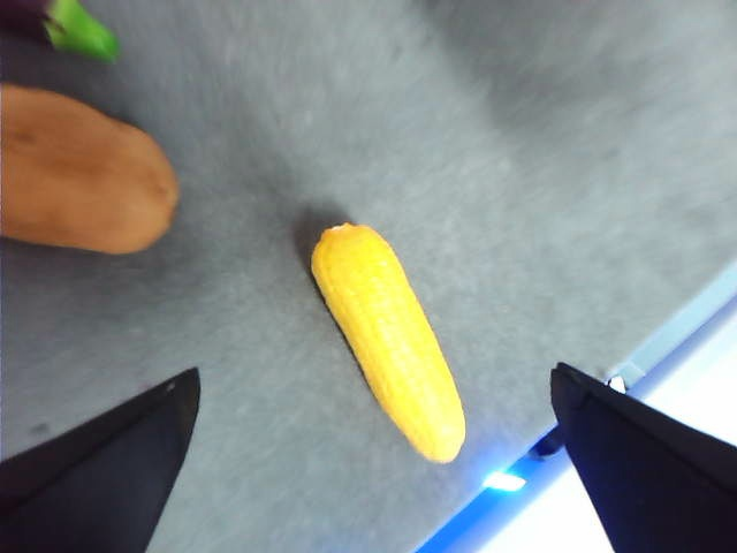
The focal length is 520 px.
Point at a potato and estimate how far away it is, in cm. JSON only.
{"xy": [81, 173], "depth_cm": 19.8}
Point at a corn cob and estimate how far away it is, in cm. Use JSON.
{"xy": [386, 339], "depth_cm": 25.5}
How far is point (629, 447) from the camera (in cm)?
10.0
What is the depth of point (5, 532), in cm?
7.2
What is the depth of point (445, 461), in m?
0.28
